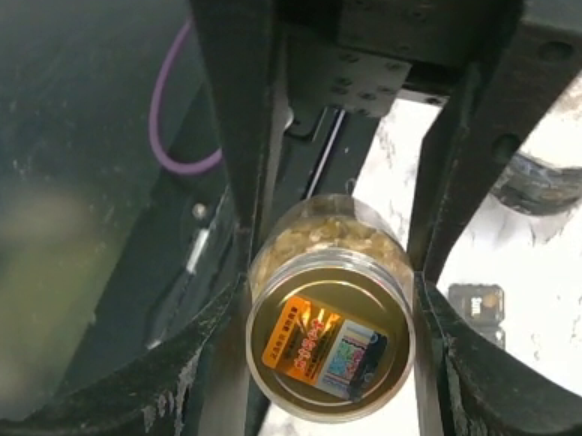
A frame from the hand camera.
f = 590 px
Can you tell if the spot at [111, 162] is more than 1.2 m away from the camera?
No
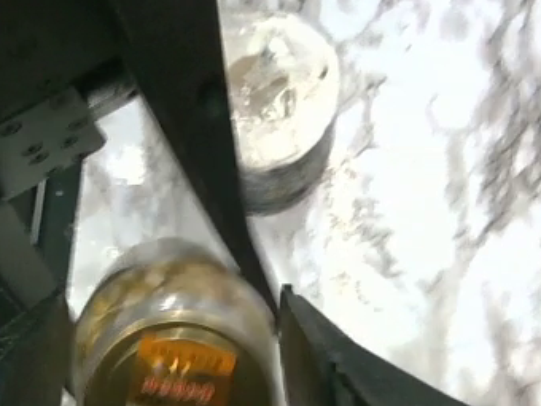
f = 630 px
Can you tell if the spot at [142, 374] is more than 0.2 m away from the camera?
No
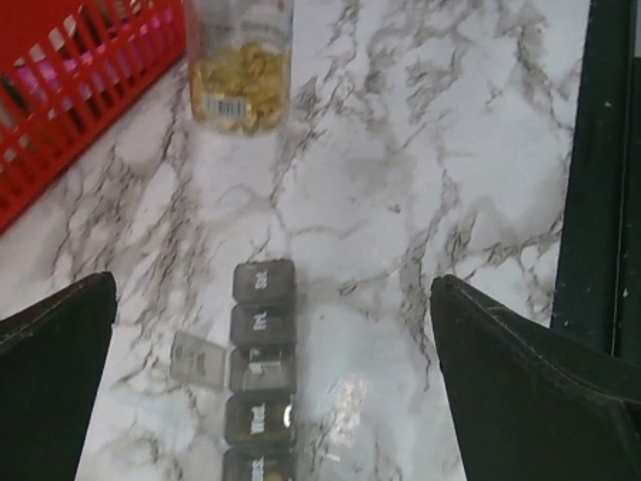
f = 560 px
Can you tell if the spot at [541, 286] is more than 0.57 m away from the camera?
No
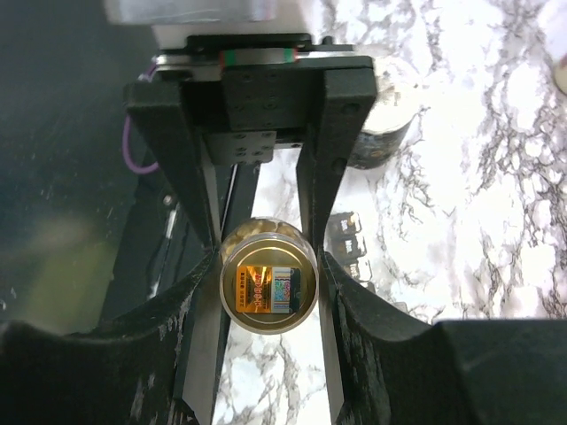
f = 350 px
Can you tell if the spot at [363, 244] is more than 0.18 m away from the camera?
Yes
